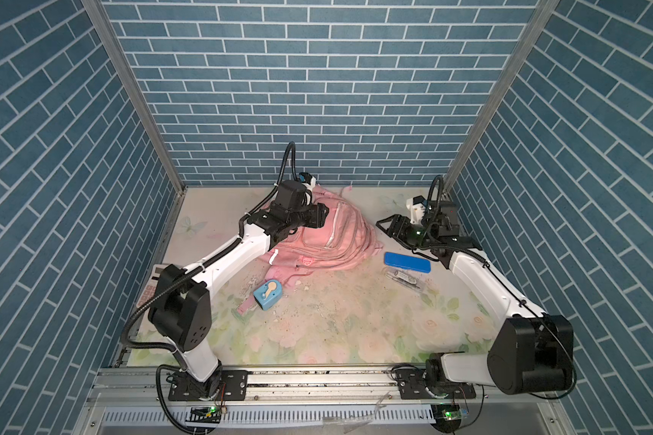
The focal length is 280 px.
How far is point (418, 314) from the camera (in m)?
0.888
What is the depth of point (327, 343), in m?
0.824
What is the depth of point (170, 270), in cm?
47.1
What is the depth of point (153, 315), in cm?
48.4
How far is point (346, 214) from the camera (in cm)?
100.2
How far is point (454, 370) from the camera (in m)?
0.616
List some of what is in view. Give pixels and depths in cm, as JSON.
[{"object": "aluminium base rail", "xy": [341, 400], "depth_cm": 73.6}, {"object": "blue pencil sharpener with crank", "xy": [269, 292], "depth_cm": 84.7}]
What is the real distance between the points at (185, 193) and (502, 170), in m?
1.216
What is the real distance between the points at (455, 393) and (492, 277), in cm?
42.5
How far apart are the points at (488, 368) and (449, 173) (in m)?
0.916
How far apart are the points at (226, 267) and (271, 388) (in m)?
0.460
